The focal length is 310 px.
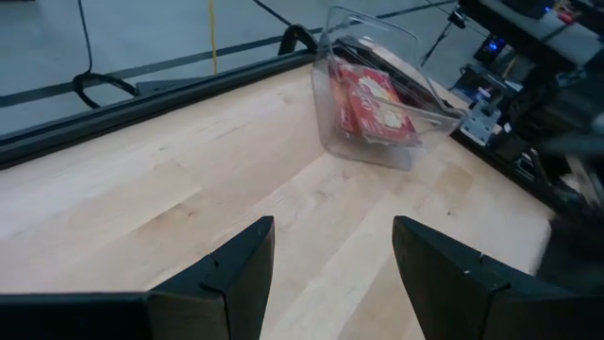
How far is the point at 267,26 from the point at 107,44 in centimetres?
127.1

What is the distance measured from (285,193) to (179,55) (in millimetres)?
1930

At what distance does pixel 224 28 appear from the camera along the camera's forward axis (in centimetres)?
233.0

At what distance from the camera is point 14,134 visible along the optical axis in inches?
10.34

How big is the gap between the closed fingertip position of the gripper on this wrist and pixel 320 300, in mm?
192

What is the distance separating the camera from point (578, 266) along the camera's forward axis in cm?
20.2

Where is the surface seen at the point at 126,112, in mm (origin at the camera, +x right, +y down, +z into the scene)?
(-189, -65, 323)

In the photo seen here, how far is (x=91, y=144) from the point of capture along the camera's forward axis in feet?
0.994

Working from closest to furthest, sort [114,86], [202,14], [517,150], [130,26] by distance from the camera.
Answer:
[517,150], [114,86], [130,26], [202,14]

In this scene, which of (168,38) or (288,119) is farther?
(168,38)

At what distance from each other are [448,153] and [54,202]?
1.718ft

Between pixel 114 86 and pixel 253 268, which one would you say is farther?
pixel 114 86

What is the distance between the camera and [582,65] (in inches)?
16.92

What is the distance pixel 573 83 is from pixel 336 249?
0.414m

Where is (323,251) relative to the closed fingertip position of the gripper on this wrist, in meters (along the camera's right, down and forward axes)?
(0.009, 0.060, 0.201)

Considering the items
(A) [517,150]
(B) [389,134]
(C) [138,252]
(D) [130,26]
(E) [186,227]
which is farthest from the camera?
(D) [130,26]

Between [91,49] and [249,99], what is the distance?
1.801 metres

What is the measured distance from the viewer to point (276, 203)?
0.330 m

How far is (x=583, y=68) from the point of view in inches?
16.72

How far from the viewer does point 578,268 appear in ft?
0.660

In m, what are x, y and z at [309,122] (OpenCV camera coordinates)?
(0.007, -0.074, 0.442)

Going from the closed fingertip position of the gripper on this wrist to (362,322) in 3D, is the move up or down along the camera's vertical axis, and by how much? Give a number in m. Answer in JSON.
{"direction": "down", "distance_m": 0.116}

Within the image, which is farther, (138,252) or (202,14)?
(202,14)

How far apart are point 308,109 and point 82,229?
31.8 centimetres

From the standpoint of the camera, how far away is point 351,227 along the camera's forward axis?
1.124ft

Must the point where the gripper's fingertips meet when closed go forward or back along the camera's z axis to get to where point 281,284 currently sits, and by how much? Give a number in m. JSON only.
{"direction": "forward", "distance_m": 0.165}

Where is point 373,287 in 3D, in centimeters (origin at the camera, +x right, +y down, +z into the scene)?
(6.8, 11.3, 30.2)
